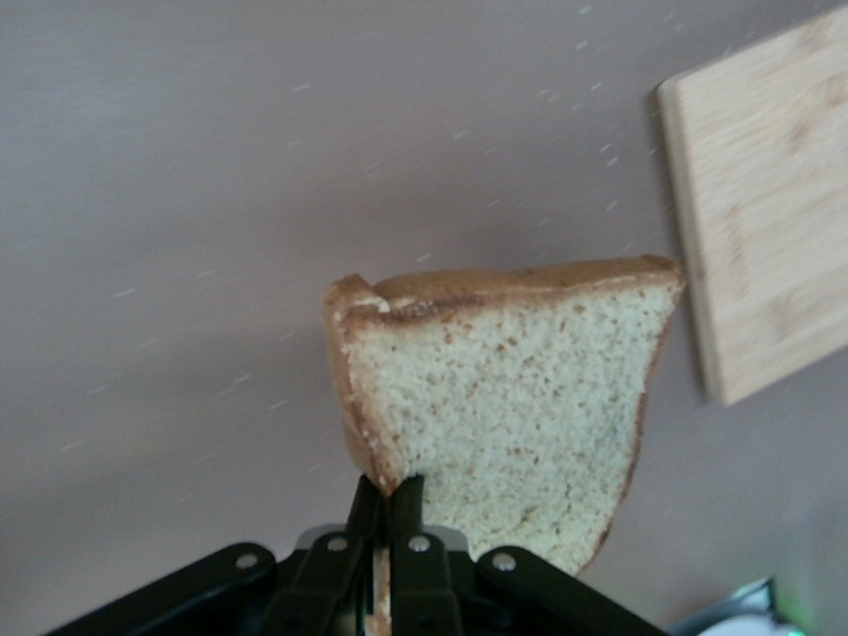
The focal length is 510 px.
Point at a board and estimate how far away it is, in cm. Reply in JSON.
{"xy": [755, 119], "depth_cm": 31.0}
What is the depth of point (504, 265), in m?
0.315
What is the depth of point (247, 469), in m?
0.315
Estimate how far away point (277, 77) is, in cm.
25.3
